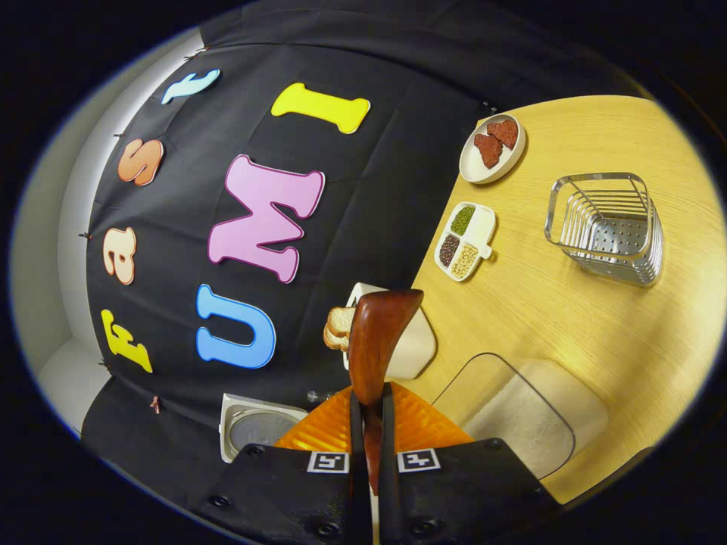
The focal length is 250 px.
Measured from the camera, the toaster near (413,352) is 17 inches away.
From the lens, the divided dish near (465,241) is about 17 inches away.
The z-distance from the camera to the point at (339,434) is 3 inches.
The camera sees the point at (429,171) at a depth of 26 inches.
